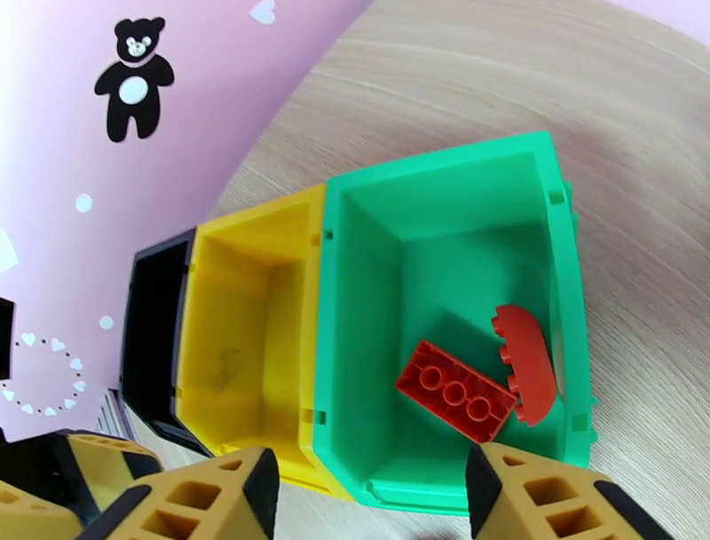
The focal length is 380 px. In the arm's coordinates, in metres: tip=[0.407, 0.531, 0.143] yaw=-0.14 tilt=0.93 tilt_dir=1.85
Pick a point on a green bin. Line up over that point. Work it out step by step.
Green bin: at (434, 161)
Where the gripper would land: (469, 432)
Error right in the image ≈ 0.007 m (as if seen from straight overhead; perspective puts the point's pixel left of the landing spot)
Error up in the image ≈ 0.127 m
Image right, in the arm's axes = (cos(yaw), sin(yaw)) = (cos(-0.14), sin(-0.14)) = (0.990, -0.140)
Image up, in the arm's axes = (-sin(yaw), cos(yaw)) = (0.140, 0.990)
Move = error right * image right + error up * image up = 0.007 * (0.990, -0.140) + 0.127 * (0.140, 0.990) = (0.025, 0.125) m
New position = tip + move = (0.407, 0.531) + (0.025, 0.125) = (0.432, 0.656) m
Length of the move = sqrt(0.025^2 + 0.125^2) = 0.127 m
Lined up before the move (within 0.02 m)? 0.127 >= 0.02, so no
